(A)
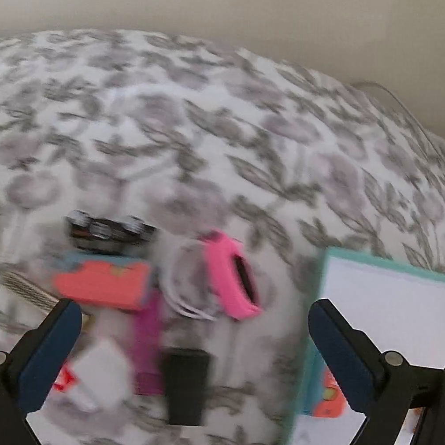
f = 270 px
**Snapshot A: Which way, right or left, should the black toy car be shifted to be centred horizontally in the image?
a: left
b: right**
b

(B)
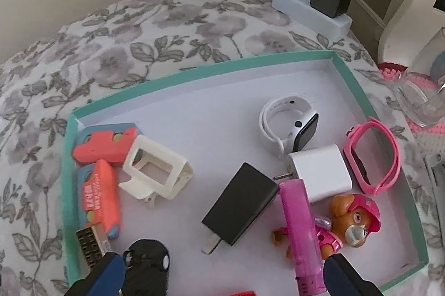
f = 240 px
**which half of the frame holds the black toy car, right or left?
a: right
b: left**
b

